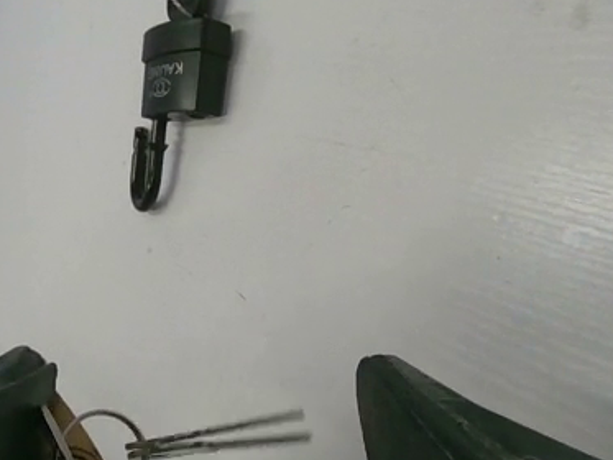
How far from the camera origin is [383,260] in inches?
10.25

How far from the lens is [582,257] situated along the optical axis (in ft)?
0.687

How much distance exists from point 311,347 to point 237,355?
0.049 metres

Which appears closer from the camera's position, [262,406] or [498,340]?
[498,340]

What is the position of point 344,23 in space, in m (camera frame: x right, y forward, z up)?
(0.015, 0.293, 0.090)

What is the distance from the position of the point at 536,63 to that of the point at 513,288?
0.075 m

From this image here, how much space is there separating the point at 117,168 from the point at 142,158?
0.038 meters

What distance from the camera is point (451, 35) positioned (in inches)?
10.02

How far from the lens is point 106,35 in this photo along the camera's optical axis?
17.89 inches

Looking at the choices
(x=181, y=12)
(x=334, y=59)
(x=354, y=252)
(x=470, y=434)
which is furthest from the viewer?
(x=181, y=12)

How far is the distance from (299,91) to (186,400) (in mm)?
169

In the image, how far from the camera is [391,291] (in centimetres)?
25.6

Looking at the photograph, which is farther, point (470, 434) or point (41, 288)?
point (41, 288)

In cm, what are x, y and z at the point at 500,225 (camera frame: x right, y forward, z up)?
(6.5, 22.9, 0.1)

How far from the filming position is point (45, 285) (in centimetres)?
47.9

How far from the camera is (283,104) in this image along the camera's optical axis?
313 mm

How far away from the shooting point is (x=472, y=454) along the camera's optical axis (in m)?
0.087

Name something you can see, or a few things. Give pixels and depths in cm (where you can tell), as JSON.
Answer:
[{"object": "key", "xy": [59, 441], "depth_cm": 12.5}, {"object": "ring", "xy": [99, 455]}]
